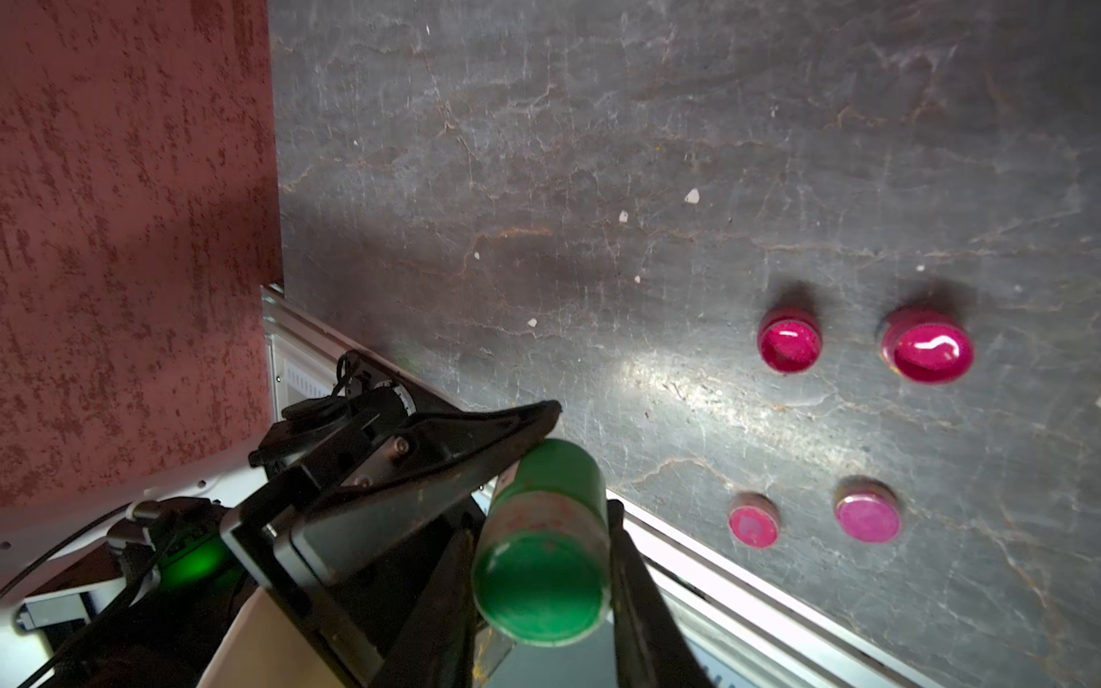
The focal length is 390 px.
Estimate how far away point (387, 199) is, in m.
0.40
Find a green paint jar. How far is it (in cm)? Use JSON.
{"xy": [541, 581], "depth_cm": 8.4}
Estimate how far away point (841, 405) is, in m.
0.24
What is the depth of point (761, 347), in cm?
22.8
